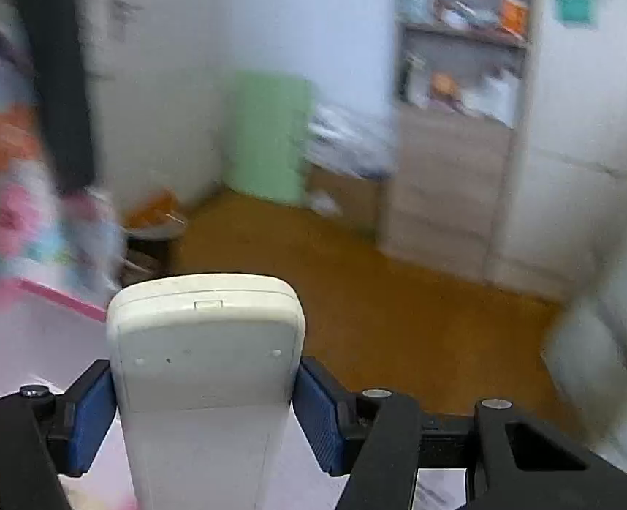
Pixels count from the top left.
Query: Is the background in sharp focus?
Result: No, the background is blurry.
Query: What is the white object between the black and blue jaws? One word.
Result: Remote
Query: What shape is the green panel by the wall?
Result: Roughly rectangular
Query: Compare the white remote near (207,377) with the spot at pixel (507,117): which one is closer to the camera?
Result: the white remote near (207,377)
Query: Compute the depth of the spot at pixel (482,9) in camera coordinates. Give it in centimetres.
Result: 183.3 cm
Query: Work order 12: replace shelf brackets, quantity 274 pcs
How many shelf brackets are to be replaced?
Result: 274 pcs
